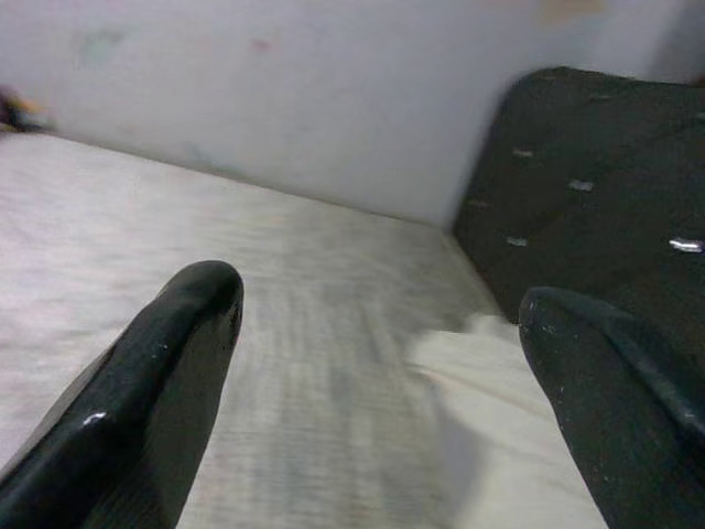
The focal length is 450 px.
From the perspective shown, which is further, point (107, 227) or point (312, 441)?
point (107, 227)

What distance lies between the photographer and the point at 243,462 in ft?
1.75

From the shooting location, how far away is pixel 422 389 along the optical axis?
688 mm

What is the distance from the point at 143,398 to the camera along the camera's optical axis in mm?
60

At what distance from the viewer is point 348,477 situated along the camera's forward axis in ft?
1.83

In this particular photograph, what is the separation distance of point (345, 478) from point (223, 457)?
0.497ft

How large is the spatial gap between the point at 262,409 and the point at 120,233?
1.703ft

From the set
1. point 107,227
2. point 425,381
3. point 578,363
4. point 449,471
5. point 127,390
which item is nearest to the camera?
point 127,390

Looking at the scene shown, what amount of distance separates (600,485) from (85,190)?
116.4cm

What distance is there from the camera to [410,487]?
570mm

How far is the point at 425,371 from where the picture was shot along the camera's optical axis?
666 mm

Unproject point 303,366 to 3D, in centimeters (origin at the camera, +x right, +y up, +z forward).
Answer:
(-8.1, -16.4, 71.2)

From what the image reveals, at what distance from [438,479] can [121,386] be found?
59.6 cm

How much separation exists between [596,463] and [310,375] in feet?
2.13

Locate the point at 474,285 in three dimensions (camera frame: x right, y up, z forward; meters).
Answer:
(0.301, -0.057, 1.125)

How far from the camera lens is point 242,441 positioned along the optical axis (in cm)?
55.9

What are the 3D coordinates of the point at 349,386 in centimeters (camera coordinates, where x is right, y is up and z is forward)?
(-0.8, -19.3, 70.1)

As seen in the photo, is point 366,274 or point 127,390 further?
point 366,274

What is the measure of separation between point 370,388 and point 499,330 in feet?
0.72

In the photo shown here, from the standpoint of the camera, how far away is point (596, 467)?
76 mm

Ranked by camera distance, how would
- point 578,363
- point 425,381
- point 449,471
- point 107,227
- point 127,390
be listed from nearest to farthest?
point 127,390
point 578,363
point 449,471
point 425,381
point 107,227

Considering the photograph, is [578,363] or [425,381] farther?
[425,381]

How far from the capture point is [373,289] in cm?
98.0
